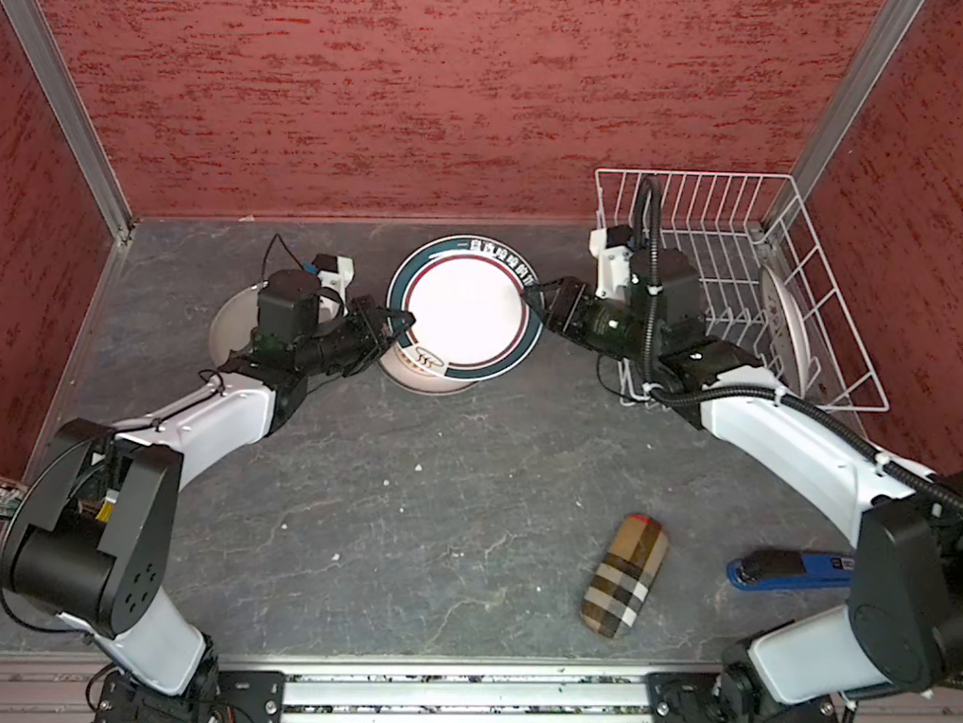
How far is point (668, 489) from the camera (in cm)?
92.9
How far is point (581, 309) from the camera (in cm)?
77.0
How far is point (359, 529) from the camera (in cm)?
88.9
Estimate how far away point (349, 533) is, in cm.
88.4
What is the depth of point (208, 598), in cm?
83.1
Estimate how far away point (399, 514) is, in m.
0.901
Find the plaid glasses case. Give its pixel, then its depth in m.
(623, 575), 0.818 m
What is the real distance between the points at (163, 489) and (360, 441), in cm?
51.0
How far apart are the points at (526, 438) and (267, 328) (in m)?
0.436
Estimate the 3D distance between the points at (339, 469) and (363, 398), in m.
0.116
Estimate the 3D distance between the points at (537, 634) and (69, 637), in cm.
54.8
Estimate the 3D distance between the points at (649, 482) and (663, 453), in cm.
5.3
